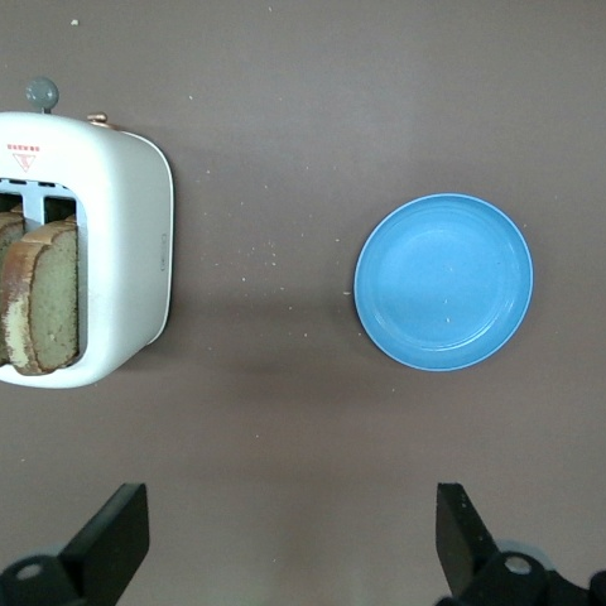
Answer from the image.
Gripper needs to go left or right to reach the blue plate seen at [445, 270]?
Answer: right
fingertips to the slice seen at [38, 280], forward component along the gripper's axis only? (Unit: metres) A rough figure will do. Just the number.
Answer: 0.17
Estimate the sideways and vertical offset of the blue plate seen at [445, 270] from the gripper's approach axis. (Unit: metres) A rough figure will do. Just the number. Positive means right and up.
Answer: [0.14, 0.07]
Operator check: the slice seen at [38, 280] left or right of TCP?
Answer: left
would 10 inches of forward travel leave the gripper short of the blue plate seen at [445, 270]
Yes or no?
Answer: yes
